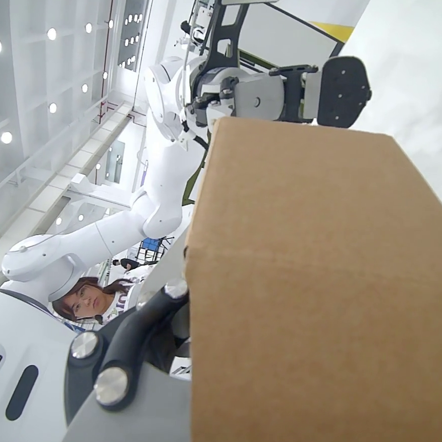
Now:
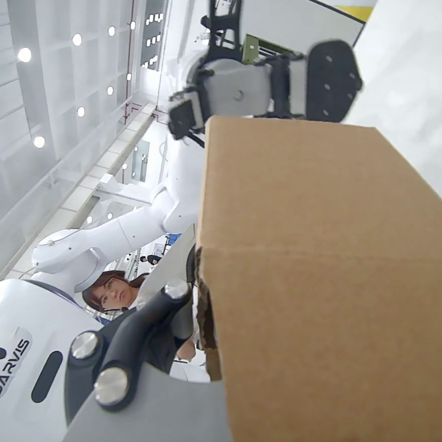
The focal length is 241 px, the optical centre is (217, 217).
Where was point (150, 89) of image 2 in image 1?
[126, 89]
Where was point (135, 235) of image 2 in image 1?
[114, 240]
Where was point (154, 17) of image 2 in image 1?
[133, 17]
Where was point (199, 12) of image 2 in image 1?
[178, 17]
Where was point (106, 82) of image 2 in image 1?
[81, 79]
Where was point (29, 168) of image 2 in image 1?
out of view
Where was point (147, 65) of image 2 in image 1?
[124, 65]
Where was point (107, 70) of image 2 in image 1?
[83, 67]
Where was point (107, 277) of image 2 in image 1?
[80, 284]
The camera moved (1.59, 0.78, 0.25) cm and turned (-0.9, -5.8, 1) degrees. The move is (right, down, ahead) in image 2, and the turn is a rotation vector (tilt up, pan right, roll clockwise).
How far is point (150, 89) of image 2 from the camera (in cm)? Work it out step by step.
In image 1: (126, 89)
Lens distortion: small
Corrected for the turn = (126, 89) rotated by (0.9, 5.8, -1) degrees = (150, 90)
Parallax in y = 90 − 89 = 1 px, too small to triangulate
Depth ≈ 663.0 cm
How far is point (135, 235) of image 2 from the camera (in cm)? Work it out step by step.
In image 1: (114, 240)
Lens distortion: small
Corrected for the turn = (114, 240) rotated by (0.9, 5.8, -1) degrees = (142, 237)
Parallax in x = 142 − 135 = 7 px, too small to triangulate
Depth ≈ 55.3 cm
